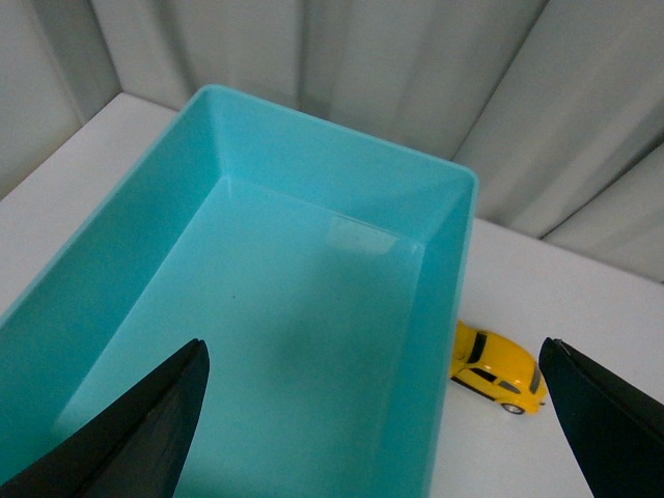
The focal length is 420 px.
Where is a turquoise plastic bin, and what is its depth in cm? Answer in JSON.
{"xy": [280, 236], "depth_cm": 40.3}
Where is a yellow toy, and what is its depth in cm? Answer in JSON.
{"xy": [492, 365], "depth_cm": 31.8}
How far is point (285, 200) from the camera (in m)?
0.422
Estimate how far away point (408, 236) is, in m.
0.409
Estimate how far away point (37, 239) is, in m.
0.370
